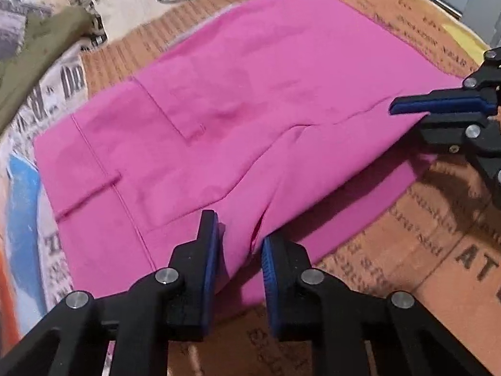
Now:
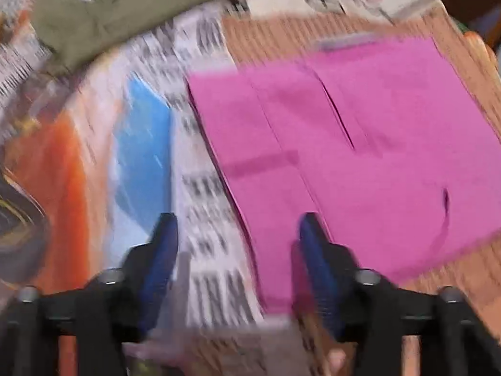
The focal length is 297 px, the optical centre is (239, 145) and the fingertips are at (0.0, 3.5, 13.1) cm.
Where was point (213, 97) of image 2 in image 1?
[48, 151]
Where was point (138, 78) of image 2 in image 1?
[15, 153]
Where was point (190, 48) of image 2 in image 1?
[58, 102]
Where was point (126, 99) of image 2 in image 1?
[9, 176]
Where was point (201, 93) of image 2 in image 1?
[40, 152]
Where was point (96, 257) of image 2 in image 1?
[18, 326]
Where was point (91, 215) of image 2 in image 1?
[10, 290]
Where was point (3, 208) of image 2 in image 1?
out of view
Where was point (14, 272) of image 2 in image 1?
out of view
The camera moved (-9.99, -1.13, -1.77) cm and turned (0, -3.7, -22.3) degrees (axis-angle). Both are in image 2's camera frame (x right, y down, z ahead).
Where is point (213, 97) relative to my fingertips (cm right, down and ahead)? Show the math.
In image 1: (48, 151)
Lens distortion: too large to triangulate
Depth by eye ≈ 20.7 cm
Right of the camera ≈ -1.8 cm
Down from the camera ≈ -3.5 cm
From the fingertips = (right, down, depth) - fingertips = (-1.8, -3.5, 20.7) - (0.0, 3.5, 13.1) = (-1.8, -7.0, 7.6) cm
Would closing now pinch that exact spot? no
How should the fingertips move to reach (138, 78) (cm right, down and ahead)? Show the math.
In image 1: (15, 153)
Lens distortion: too large to triangulate
Depth by eye ≈ 27.1 cm
Right of the camera ≈ -9.8 cm
Down from the camera ≈ -6.5 cm
From the fingertips = (right, down, depth) - fingertips = (-9.8, -6.5, 27.1) - (0.0, 3.5, 13.1) = (-9.8, -10.0, 14.0) cm
Would closing now pinch that exact spot? no
